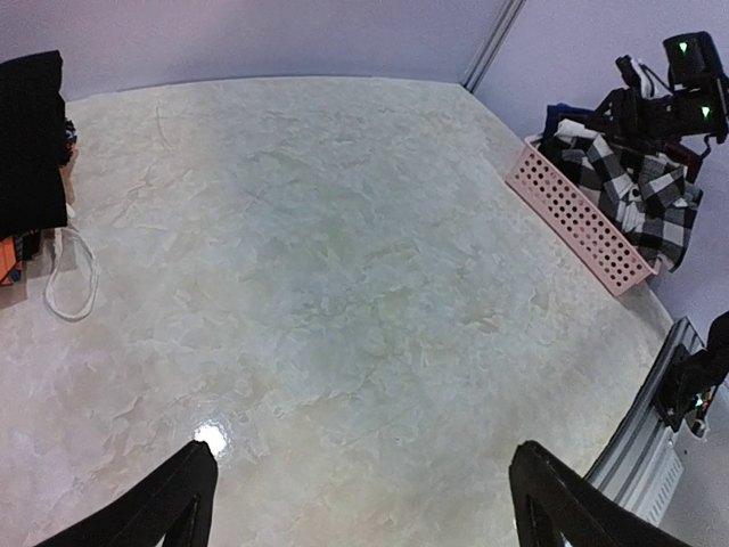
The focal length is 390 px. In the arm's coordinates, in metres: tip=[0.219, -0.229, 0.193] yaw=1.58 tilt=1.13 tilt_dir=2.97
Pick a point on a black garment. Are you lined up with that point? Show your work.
Black garment: at (34, 148)
Spot straight below the gripper: (269, 500)
Gap right in the picture ≈ -0.260 m
Gap up in the picture ≈ 0.215 m
Picture right, in the arm's axes = (cos(yaw), sin(yaw)) = (cos(1.58), sin(1.58)) = (-0.009, 1.000)
Picture up, in the arm's axes = (-sin(yaw), cos(yaw)) = (-1.000, -0.009)
Move = gap right × picture right + gap up × picture up = -0.260 × (-0.009, 1.000) + 0.215 × (-1.000, -0.009) = (-0.213, -0.262) m
Goal = tip + move = (0.219, -0.229) + (-0.213, -0.262) = (0.006, -0.491) m
Distance to move = √((-0.213)² + (-0.262)²) = 0.338 m
Lined up (within 0.02 m)? 0.338 ≥ 0.02, so no
